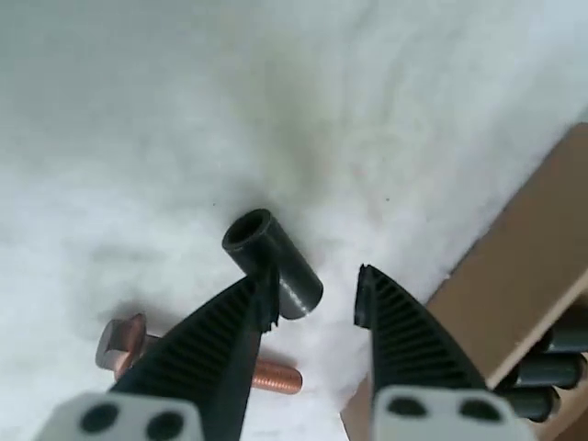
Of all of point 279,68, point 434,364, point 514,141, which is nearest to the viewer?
point 434,364

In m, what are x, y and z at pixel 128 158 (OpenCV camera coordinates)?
(-0.050, -0.018, 0.118)

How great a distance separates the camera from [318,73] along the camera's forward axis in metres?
0.124

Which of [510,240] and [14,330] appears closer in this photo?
[14,330]

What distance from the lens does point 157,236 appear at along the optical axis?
0.128 m

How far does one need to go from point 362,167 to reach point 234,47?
5.6 cm

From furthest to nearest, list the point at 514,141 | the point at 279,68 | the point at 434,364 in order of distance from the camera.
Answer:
the point at 514,141 > the point at 279,68 > the point at 434,364

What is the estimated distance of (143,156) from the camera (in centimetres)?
11.9

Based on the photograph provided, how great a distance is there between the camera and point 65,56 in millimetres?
104

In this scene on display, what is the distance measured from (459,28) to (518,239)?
0.082m

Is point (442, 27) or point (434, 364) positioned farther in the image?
point (442, 27)

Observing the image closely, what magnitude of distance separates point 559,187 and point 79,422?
0.558 ft

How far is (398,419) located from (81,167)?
0.102 metres

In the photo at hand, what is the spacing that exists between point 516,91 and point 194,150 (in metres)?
0.113

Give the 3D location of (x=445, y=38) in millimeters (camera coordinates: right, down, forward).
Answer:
(45, -58, 132)

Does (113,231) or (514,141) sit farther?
(514,141)

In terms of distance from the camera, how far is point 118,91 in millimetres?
111

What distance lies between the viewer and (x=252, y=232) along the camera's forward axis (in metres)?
0.131

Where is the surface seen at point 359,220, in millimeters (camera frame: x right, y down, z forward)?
(20, 0, 150)

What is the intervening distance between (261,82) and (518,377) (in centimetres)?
17.4

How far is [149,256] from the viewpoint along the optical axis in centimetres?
13.0

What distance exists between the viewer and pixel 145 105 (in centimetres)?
11.4

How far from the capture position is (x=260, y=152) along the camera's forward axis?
0.128m
